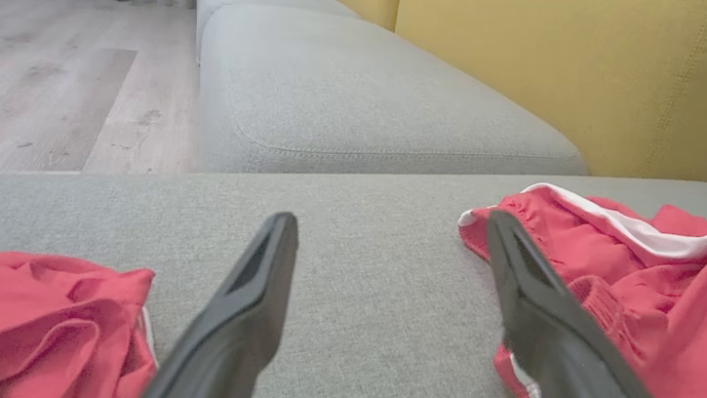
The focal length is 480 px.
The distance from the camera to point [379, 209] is 15 in.
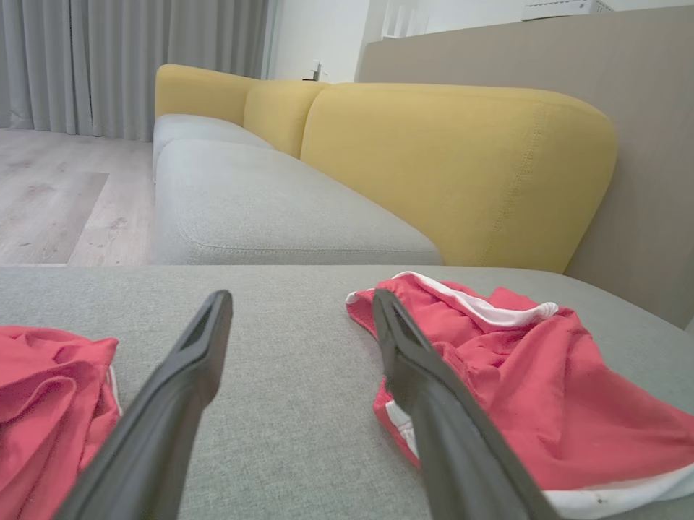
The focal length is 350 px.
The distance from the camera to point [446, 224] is 33 in.
